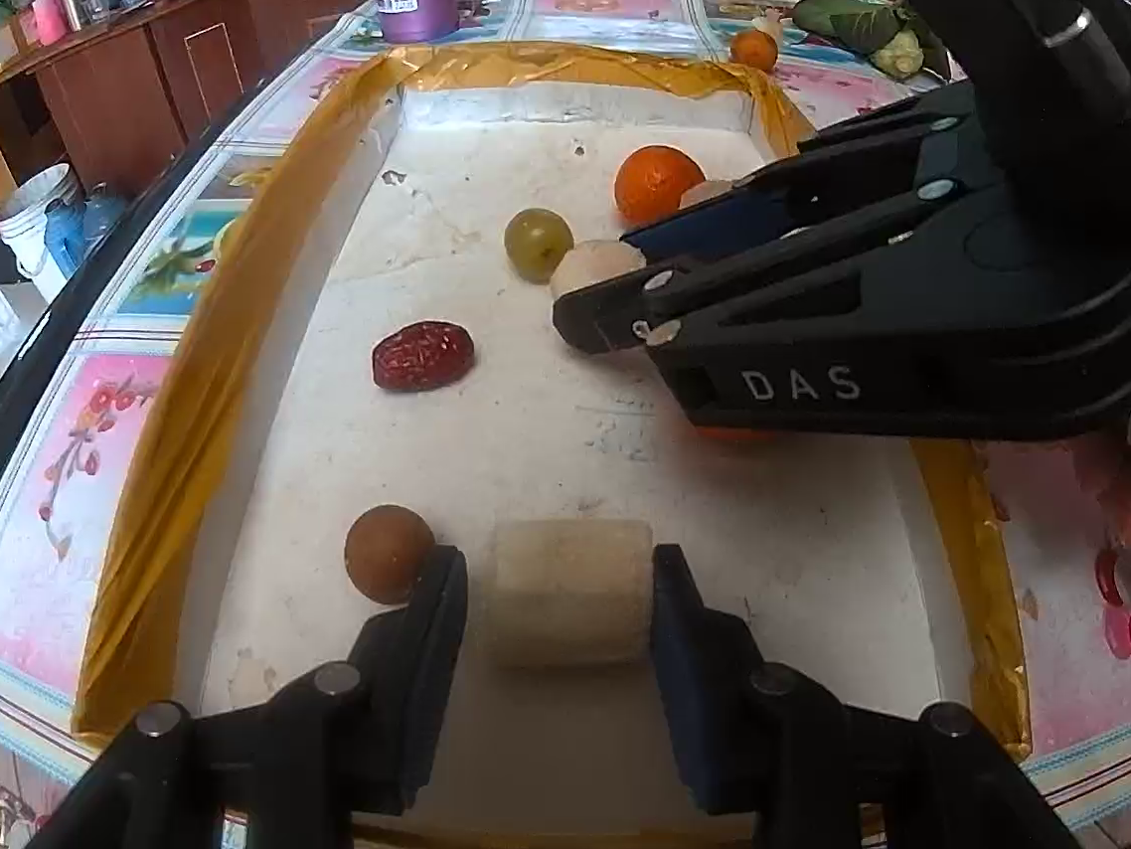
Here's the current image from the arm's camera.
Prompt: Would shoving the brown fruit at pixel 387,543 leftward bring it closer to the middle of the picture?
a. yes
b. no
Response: b. no

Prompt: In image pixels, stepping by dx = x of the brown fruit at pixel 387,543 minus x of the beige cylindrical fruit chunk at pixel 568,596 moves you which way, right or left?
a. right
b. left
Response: b. left

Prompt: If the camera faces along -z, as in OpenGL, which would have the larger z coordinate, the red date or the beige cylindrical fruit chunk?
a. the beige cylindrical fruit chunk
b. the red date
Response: a. the beige cylindrical fruit chunk

